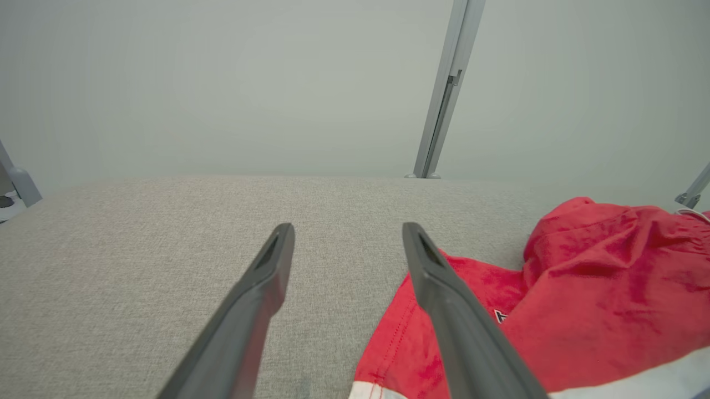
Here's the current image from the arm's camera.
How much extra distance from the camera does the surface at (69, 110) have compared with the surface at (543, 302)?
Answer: ~35.5 cm
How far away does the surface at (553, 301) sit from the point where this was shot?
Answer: ~17.4 cm
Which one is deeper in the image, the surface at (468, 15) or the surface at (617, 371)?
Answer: the surface at (468, 15)
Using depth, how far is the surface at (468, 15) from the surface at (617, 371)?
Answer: ~62.8 cm
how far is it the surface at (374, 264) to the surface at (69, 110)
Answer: ~69.3 cm
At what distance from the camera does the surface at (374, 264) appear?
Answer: ~23.9 cm
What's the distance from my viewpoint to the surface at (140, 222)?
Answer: ~27.2 cm
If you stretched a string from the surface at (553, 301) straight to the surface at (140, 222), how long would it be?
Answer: ~36.1 cm
